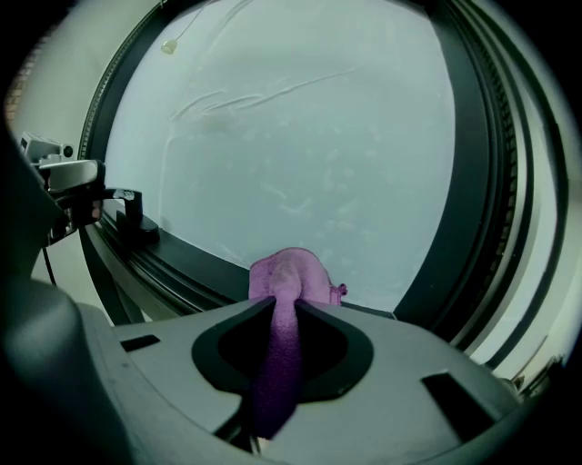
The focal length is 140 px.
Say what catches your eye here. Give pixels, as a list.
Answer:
- black block [148, 232]
- cloth [289, 278]

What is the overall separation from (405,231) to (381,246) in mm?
33

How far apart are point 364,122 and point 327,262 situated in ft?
0.513

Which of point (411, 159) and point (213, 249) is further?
point (213, 249)

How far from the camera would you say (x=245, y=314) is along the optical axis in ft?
0.245

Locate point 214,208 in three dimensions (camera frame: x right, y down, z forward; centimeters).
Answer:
(-9.5, -2.9, 15.4)

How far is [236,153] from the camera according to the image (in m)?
0.136

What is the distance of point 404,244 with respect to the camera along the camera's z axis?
13.1 centimetres

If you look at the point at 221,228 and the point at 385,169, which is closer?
the point at 385,169

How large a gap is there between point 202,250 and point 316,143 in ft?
0.632

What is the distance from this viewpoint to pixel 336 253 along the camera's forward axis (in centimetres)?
14.6

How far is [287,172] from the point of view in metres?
0.134

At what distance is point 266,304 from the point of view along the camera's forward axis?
0.301 feet

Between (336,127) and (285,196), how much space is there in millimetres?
89

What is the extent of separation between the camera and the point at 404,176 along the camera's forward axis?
0.378 ft

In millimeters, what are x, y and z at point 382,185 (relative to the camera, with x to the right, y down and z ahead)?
(93, -48, 122)

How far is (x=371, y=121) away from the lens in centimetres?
10.7
